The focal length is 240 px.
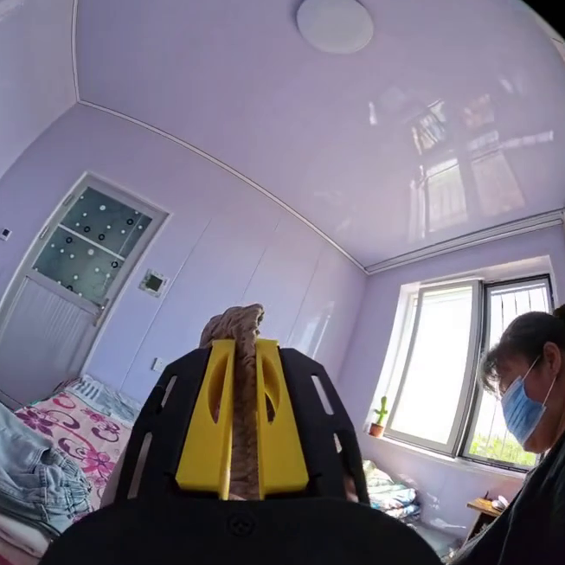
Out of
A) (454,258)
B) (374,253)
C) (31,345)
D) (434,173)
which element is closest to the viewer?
(31,345)

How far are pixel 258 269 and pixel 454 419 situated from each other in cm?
210.8

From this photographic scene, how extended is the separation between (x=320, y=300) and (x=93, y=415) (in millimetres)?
2236

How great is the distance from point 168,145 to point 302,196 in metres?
1.425

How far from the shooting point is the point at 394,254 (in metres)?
2.708

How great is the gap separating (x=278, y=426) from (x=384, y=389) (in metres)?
2.405

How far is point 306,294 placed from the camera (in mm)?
2488

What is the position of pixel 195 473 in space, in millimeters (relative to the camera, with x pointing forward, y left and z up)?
(50, 23, -52)

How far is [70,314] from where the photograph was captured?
141.9 centimetres

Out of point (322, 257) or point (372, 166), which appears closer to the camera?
point (372, 166)

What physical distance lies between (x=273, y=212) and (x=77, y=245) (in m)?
1.868

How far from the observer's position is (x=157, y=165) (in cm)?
200.7

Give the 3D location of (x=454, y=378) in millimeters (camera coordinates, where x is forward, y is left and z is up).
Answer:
(1647, -1459, -695)

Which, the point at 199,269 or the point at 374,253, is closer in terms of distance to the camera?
the point at 199,269

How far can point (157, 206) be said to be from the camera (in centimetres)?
193.1

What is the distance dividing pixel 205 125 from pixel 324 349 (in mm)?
2456

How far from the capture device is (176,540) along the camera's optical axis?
0.093ft

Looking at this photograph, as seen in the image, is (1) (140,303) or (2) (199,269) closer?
(1) (140,303)

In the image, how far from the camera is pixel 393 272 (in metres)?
2.770

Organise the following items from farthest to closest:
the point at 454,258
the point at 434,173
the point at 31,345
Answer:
1. the point at 454,258
2. the point at 434,173
3. the point at 31,345

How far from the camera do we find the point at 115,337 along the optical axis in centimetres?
153.4

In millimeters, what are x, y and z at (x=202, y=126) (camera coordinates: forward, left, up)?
(1947, 654, 1455)

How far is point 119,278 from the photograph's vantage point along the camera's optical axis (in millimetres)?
1687
